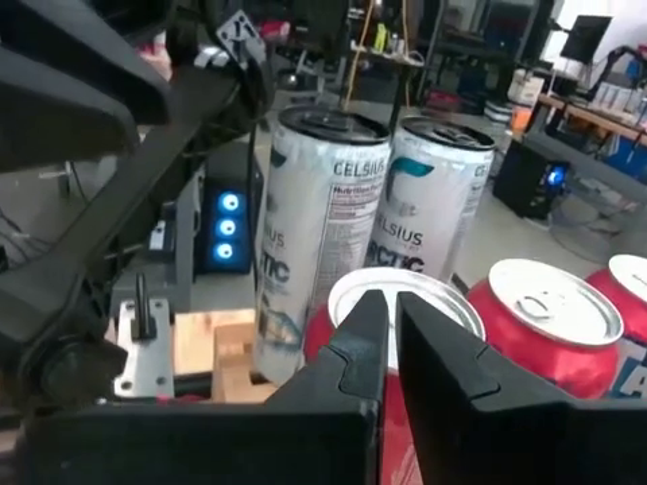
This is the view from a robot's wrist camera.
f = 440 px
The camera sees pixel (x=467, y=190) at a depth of 23 centimetres.
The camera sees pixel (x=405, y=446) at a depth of 13 centimetres.
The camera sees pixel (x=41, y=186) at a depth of 223 centimetres.
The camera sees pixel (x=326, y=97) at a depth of 411 centimetres.
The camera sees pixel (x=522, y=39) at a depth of 473 centimetres.
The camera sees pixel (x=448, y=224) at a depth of 23 centimetres.
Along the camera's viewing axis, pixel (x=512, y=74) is 504 centimetres out.
